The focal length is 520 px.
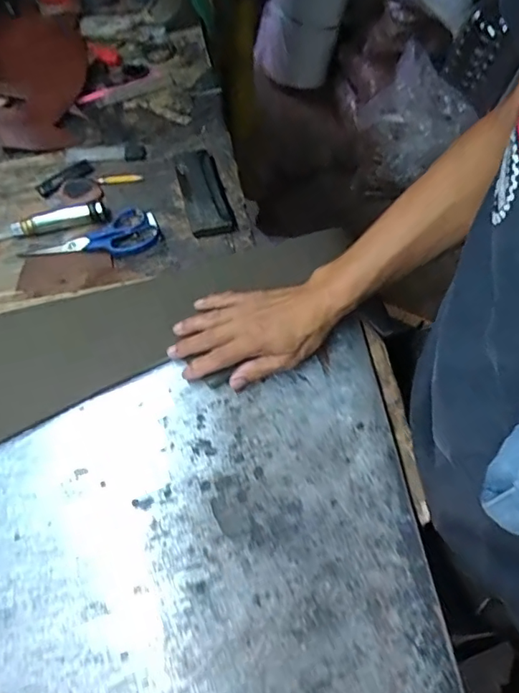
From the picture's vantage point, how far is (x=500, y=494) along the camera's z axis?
0.293m

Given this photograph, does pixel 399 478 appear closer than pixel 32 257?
Yes

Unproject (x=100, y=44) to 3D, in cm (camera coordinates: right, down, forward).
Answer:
(-26.7, -50.4, 86.7)

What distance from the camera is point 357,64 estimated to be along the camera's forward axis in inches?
68.98

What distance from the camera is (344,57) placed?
6.738ft

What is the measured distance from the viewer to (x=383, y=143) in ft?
5.315

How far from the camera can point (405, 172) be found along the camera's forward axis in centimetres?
163.6

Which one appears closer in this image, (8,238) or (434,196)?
(434,196)

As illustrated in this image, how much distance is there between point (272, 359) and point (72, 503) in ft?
0.769

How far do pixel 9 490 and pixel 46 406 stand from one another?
0.258 meters

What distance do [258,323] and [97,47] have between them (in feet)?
2.107

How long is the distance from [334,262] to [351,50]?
6.046 feet

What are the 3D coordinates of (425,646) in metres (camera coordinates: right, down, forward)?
(0.135, 0.244, 0.430)

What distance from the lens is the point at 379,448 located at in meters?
0.502

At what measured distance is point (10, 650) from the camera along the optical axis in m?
0.444

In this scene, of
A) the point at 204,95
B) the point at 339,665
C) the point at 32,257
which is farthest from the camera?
the point at 204,95

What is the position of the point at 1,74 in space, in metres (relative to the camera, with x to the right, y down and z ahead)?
(-0.428, -0.450, 0.863)

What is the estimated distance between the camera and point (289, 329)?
50.9 cm

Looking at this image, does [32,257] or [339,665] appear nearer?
[339,665]

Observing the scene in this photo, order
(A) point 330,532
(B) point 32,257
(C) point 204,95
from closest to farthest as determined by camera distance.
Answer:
1. (A) point 330,532
2. (B) point 32,257
3. (C) point 204,95

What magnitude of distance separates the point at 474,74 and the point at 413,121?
0.662 feet

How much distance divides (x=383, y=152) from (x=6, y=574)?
1.535 meters

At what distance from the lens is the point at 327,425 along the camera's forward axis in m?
0.516
